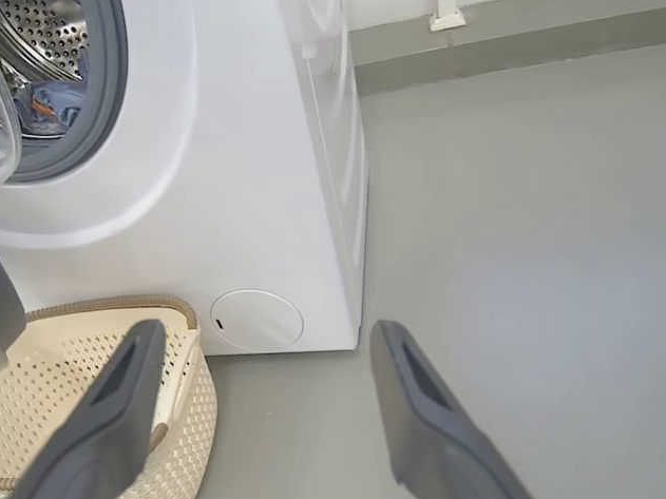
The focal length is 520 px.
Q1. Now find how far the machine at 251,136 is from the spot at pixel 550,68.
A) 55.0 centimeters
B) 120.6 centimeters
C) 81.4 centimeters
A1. C

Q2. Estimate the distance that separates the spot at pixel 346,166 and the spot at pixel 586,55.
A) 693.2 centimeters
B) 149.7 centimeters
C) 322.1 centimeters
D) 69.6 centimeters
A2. D

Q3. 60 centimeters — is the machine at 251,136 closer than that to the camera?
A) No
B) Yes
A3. B

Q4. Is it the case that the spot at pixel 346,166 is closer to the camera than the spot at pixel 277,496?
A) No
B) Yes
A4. A

